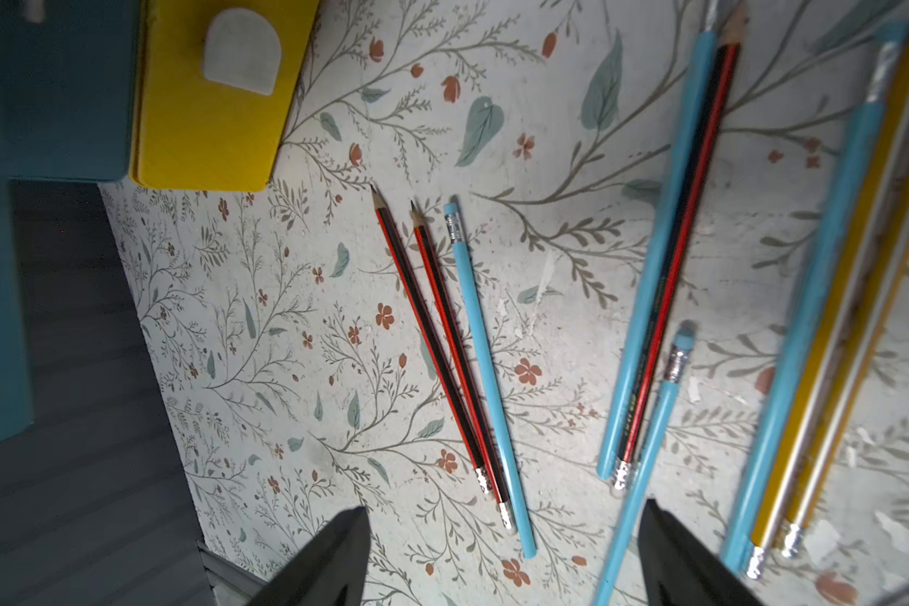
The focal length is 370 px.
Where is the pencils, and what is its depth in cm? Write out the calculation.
Pixel: (486, 369)
Endpoints: (449, 203), (529, 558)
Size in the image = √((529 - 449)² + (558 - 203)²) = 364 px
Physical size ≈ 18.9 cm
Distance = focal length · physical size / size in the image = 370 · 18.9 / 364 = 19.2 cm
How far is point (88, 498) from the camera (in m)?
0.459
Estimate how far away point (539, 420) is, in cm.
19.4
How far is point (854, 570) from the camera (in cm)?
13.6
